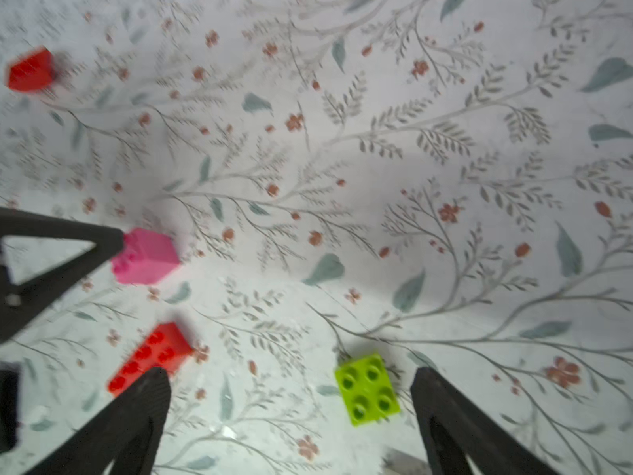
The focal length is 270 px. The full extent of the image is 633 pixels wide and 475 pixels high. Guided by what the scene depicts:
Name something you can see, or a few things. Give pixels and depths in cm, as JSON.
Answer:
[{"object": "lime-green brick", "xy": [366, 388], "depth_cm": 17.0}, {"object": "red brick", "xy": [150, 357], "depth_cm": 20.3}]

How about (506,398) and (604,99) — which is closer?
(506,398)

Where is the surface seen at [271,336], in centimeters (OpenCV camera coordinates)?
(-3.7, 7.2, 20.6)

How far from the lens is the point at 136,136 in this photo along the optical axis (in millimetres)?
268

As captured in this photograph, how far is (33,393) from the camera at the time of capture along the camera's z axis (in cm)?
23.6

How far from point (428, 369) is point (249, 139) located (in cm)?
21.8

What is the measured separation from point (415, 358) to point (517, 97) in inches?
7.41

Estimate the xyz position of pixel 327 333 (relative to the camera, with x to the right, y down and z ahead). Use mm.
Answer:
(7, 66, 200)

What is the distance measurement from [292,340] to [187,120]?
8.86 inches

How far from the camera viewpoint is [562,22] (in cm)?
20.9

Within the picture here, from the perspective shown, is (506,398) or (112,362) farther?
(112,362)

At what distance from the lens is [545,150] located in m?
0.20

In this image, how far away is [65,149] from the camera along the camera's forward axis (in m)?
0.29

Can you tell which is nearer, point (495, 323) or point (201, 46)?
point (495, 323)

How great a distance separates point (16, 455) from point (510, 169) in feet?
1.58

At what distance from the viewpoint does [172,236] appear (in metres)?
0.24

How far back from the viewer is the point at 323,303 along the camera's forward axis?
204 millimetres

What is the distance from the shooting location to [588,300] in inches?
6.96
